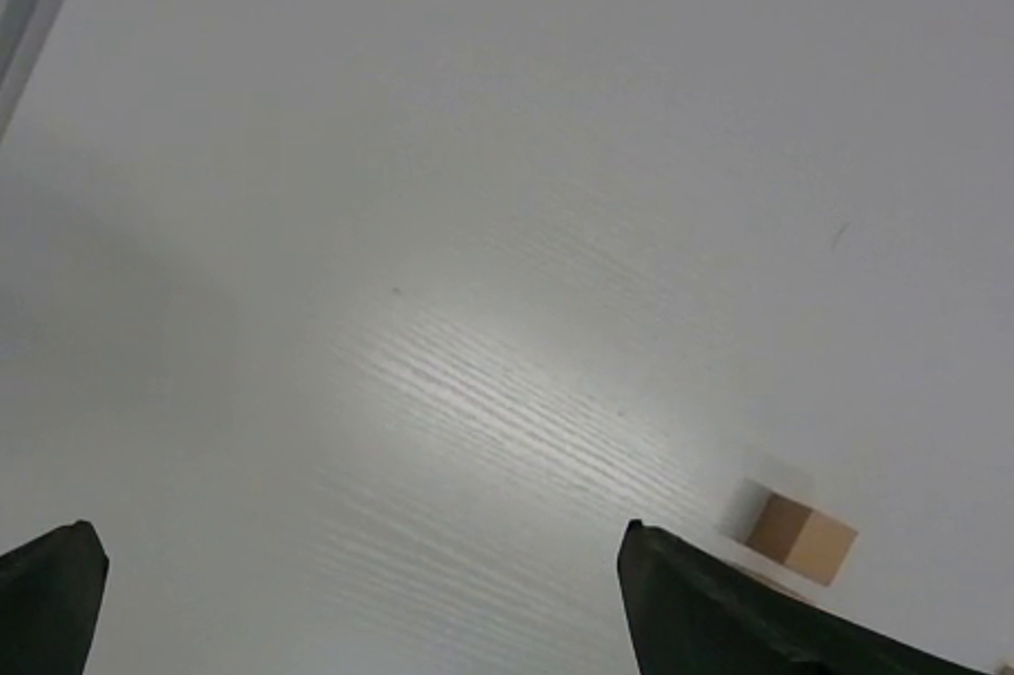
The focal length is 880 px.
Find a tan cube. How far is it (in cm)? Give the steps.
Pixel: (796, 535)
Opposite edges: (787, 567), (815, 512)
Span in pixels = √((815 − 787)² + (567 − 512)²) = 62 px
Physical span ≈ 2.8 cm
Depth = focal length × physical span ÷ span in pixels = 880 × 2.8 ÷ 62 = 39.7 cm
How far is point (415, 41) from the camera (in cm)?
34.6
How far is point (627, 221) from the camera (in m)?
0.38
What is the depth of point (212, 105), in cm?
33.4
